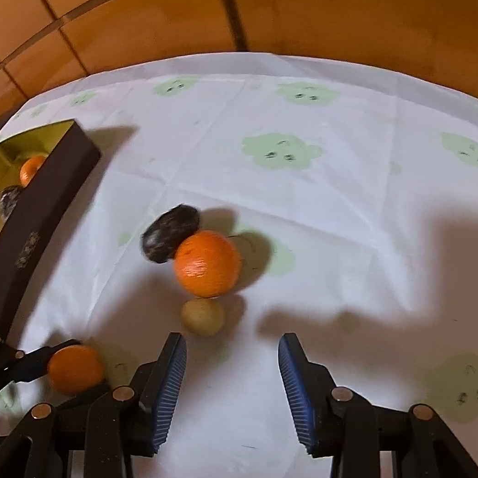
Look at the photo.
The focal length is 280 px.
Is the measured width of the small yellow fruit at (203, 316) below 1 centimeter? No.
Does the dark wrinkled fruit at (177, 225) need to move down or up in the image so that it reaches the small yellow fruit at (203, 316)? down
